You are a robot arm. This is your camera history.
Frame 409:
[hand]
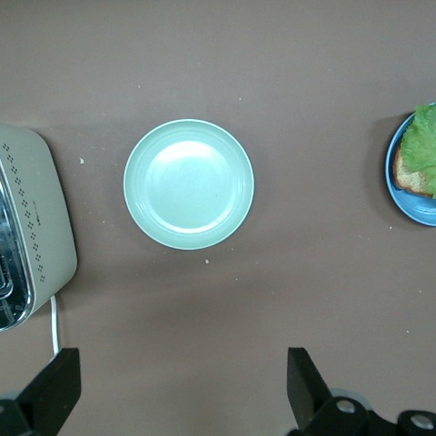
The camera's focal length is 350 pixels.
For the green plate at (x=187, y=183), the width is 20.0 cm.
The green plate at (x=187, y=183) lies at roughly 55.5 cm from the camera.
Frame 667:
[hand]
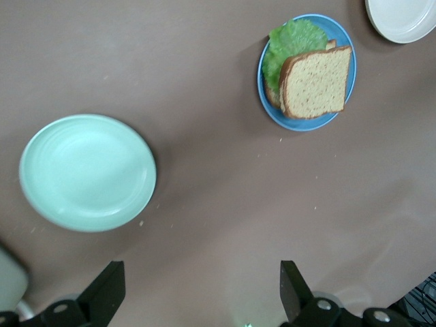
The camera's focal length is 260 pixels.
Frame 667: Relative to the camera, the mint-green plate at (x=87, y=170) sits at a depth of 43.6 cm.
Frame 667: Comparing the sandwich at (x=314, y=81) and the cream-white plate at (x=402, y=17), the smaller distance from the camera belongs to the sandwich.
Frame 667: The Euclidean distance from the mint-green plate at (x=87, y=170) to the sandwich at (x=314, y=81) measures 40.4 cm.
